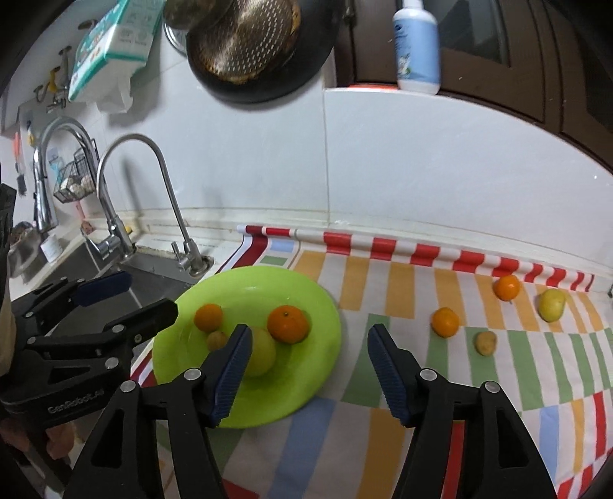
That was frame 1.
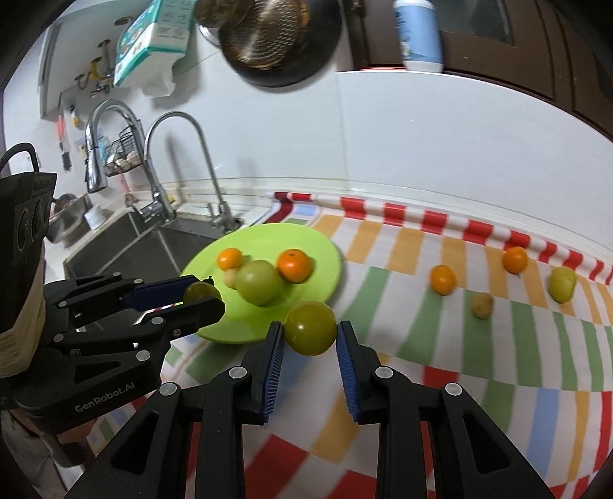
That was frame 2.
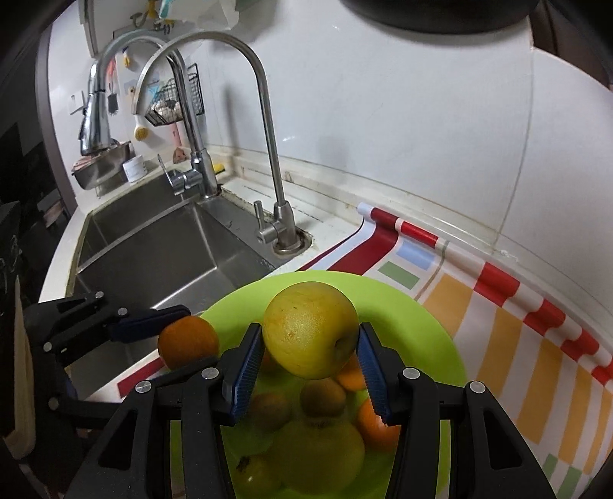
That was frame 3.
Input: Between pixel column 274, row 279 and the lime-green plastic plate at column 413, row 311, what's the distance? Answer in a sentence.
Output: Going straight from pixel column 274, row 279 to the lime-green plastic plate at column 413, row 311 covers 4.8 in.
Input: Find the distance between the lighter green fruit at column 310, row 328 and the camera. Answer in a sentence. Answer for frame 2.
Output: Relative to the camera, the lighter green fruit at column 310, row 328 sits at a depth of 4.4 in.
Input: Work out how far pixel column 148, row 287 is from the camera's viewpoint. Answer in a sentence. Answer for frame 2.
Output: Pixel column 148, row 287 appears at a camera distance of 5.4 in.
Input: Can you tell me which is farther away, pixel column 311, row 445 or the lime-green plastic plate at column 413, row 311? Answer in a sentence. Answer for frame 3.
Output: Measured from the camera, the farther of pixel column 311, row 445 and the lime-green plastic plate at column 413, row 311 is the lime-green plastic plate at column 413, row 311.
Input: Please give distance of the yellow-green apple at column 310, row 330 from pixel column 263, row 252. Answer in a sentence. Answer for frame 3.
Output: The Euclidean distance from the yellow-green apple at column 310, row 330 to pixel column 263, row 252 measures 8.6 in.
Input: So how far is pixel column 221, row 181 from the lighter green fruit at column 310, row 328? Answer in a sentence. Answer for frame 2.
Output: Going straight from pixel column 221, row 181 to the lighter green fruit at column 310, row 328 covers 20.3 in.
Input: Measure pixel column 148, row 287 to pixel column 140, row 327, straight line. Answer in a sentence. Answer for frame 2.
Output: The distance from pixel column 148, row 287 to pixel column 140, row 327 is 2.0 in.
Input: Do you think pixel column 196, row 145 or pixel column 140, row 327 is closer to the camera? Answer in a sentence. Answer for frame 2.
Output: Looking at pixel column 196, row 145 and pixel column 140, row 327, the camera sits closer to pixel column 140, row 327.
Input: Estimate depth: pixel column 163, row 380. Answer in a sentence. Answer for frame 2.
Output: As far as I can tell, pixel column 163, row 380 is 7.8 in from the camera.
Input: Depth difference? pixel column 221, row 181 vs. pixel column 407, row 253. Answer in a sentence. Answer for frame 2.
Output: The camera's distance to pixel column 221, row 181 is greater than its distance to pixel column 407, row 253 by 8.3 in.
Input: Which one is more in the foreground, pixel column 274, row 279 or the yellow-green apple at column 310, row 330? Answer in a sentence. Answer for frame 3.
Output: Of the yellow-green apple at column 310, row 330 and pixel column 274, row 279, the one nearer the lens is the yellow-green apple at column 310, row 330.
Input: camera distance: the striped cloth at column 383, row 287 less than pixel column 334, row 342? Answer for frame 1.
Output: No.
